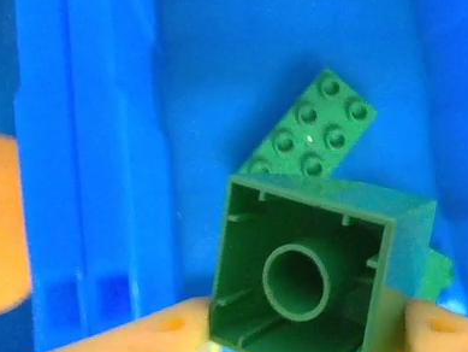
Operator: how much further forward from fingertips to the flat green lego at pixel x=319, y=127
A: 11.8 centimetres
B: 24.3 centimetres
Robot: A: 11.8 centimetres
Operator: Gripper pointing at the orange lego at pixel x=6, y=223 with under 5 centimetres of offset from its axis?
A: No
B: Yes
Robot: A: No
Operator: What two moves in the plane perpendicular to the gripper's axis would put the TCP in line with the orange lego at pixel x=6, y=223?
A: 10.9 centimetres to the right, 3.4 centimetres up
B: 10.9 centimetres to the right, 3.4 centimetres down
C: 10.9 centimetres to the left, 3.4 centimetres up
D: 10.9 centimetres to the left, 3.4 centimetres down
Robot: D: 10.9 centimetres to the left, 3.4 centimetres down
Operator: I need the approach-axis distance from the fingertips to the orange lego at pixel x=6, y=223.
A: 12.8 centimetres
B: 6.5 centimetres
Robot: B: 6.5 centimetres
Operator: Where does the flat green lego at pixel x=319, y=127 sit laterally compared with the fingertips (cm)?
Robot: 0.5 centimetres to the right
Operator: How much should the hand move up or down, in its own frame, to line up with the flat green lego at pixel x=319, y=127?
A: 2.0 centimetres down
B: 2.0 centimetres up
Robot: A: 2.0 centimetres down
